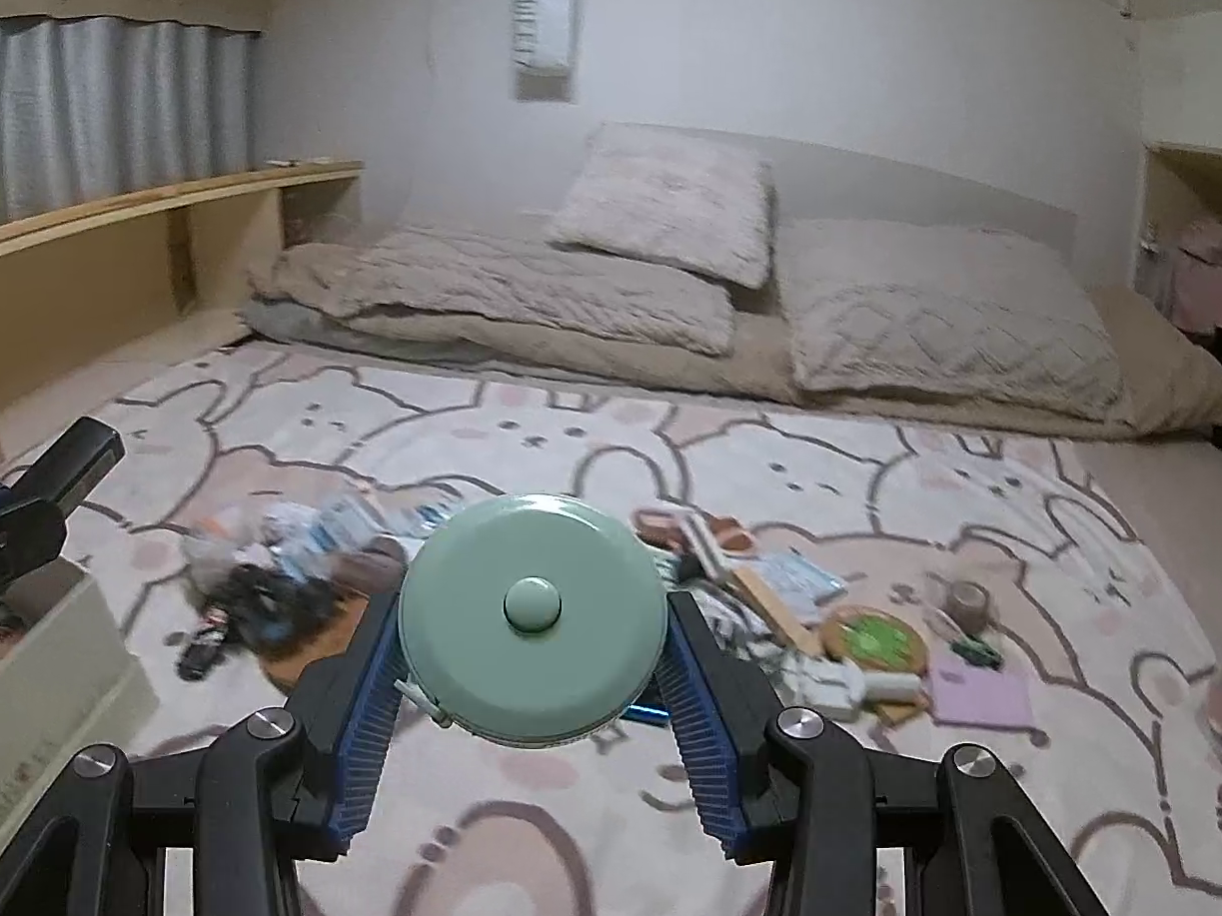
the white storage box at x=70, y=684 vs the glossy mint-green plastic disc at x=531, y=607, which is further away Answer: white storage box
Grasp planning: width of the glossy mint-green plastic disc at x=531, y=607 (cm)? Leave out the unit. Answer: 4.7
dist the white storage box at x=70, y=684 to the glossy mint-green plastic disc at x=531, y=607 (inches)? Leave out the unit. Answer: 13.3
